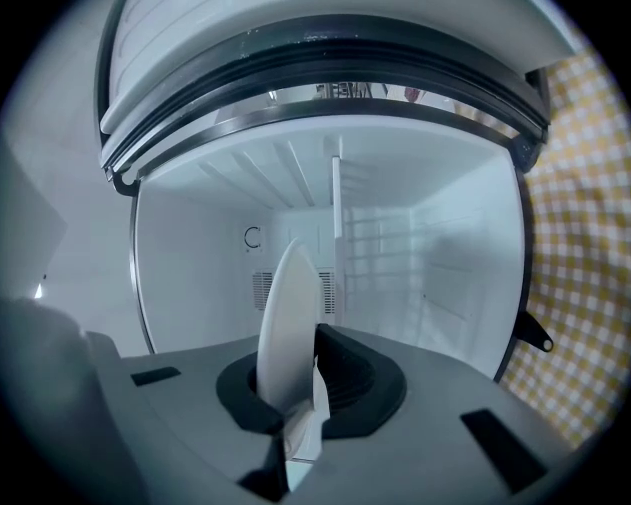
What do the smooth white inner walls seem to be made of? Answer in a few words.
white plastic
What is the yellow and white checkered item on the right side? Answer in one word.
cloth
What's the camera depth reading for the white-walled open fridge at (x=434, y=265)? Answer in a sentence.
The white-walled open fridge at (x=434, y=265) sits 21.3 cm from the camera.
How far does the camera sit from pixel (x=310, y=173)? Tell me briefly.
The depth of pixel (x=310, y=173) is 15.3 cm.
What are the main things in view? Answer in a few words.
open fridge, checked cloth, gripper
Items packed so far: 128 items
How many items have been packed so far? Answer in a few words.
128 items
